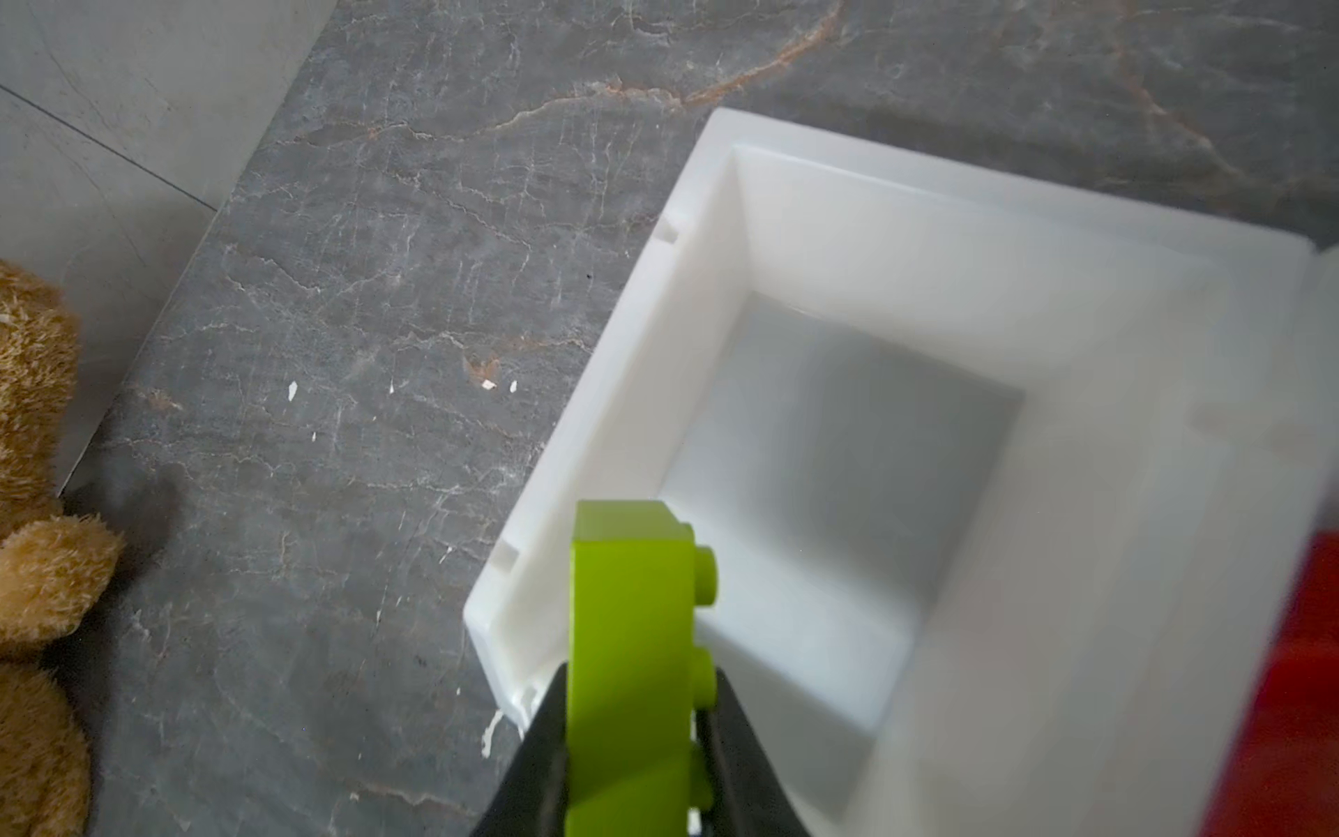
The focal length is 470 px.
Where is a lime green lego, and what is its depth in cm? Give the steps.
Pixel: (639, 672)
Endpoints: (568, 668), (714, 669)
Size in pixels = √((714 − 568)² + (669 − 668)²) = 146 px
Real size ≈ 2.4 cm
Distance from the camera = focal length × real size / size in pixels = 470 × 2.4 / 146 = 7.7 cm
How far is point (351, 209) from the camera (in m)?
0.281
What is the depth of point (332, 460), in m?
0.245
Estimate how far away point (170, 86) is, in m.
0.341
